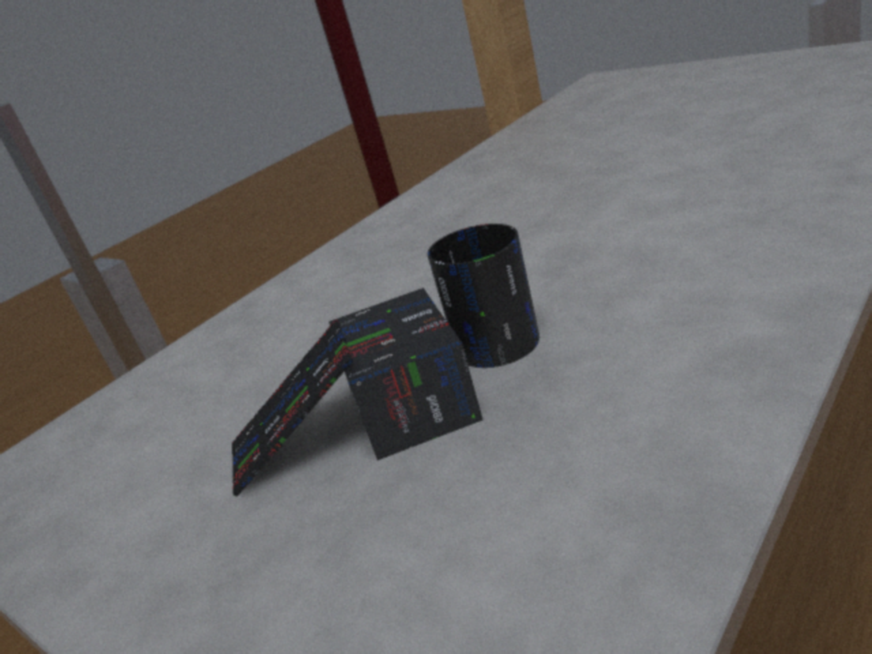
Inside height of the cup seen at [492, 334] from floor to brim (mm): 114 millimetres
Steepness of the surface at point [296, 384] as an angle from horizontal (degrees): 33°
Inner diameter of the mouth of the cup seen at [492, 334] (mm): 87 millimetres
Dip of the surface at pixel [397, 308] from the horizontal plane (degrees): 0°
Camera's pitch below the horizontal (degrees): 28°
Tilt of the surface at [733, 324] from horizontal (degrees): 0°
